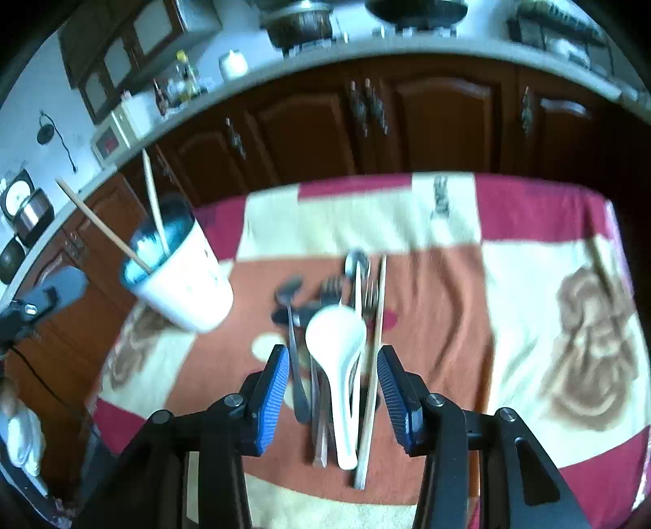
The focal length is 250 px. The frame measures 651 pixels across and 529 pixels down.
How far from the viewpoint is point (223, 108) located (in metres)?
0.568

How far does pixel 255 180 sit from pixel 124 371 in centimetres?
71.2

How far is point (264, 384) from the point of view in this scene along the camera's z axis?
8.8 centimetres

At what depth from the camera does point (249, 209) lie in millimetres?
372

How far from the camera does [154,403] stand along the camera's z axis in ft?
0.784

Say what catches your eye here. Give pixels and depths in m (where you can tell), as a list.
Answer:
- single pale wooden chopstick [372,366]
- dark metal spoon [293,346]
- white plastic soup spoon [338,350]: 0.216 m

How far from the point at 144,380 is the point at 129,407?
0.166ft

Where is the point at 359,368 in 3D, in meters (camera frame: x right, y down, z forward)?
(0.027, 0.068, 0.209)

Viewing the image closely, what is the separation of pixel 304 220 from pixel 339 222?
50 millimetres

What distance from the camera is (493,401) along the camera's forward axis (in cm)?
15.8

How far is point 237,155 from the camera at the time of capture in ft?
2.328

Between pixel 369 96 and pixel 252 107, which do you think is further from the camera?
pixel 252 107

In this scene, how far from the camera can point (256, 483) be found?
0.539ft

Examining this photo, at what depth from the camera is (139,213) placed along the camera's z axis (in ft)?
3.290

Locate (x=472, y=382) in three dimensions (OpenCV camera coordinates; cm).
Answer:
(12.2, 7.8, 17.6)

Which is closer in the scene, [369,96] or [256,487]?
[256,487]

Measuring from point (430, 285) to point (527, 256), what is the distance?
0.132 metres

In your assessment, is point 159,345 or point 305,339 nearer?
point 305,339
